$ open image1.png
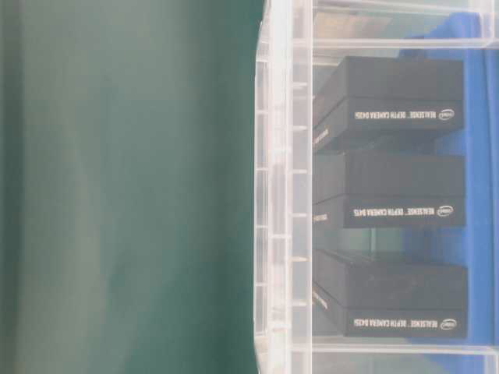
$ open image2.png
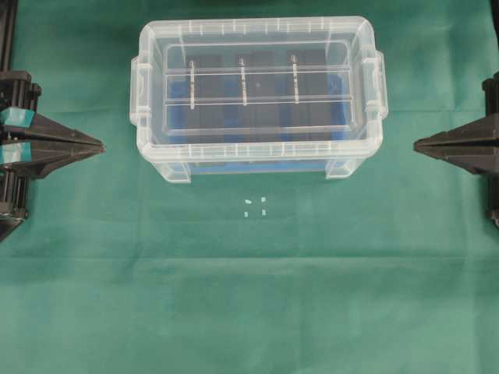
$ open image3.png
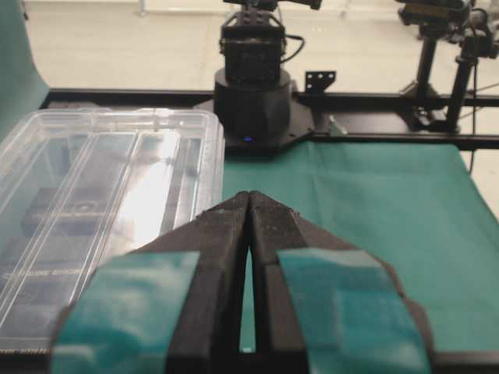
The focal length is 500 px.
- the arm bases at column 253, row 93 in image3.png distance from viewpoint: 732 millimeters
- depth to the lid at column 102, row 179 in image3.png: 480 millimeters
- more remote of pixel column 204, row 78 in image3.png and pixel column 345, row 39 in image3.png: pixel column 345, row 39 in image3.png
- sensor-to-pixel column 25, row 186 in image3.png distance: 443 millimeters
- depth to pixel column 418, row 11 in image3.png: 722 millimeters
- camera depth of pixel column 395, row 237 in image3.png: 595 millimeters
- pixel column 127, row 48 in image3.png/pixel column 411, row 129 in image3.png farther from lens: pixel column 127, row 48 in image3.png
